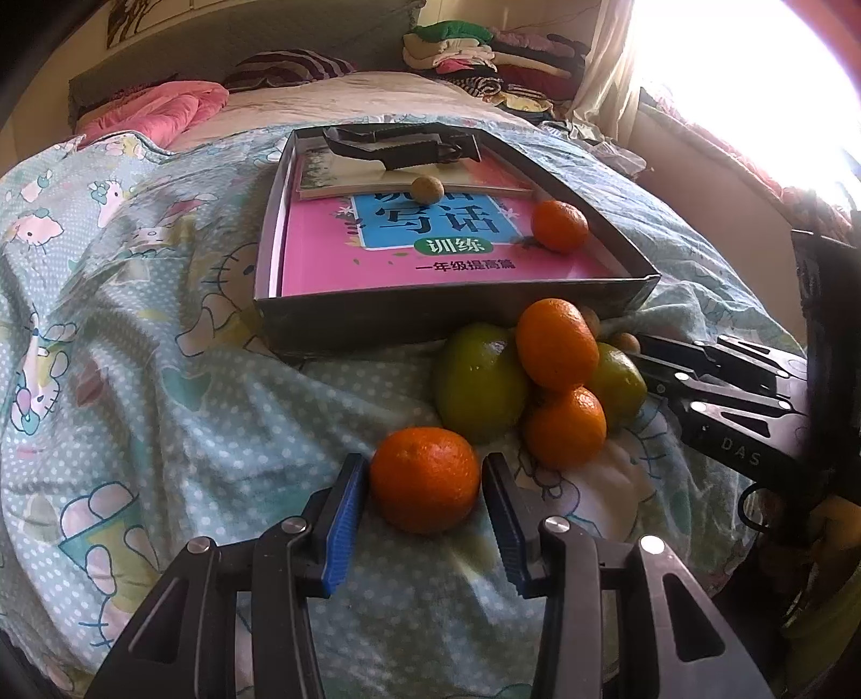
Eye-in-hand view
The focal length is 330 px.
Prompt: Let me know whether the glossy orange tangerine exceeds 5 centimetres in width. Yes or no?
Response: No.

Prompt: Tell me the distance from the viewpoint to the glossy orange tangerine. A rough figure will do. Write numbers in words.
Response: Ten centimetres.

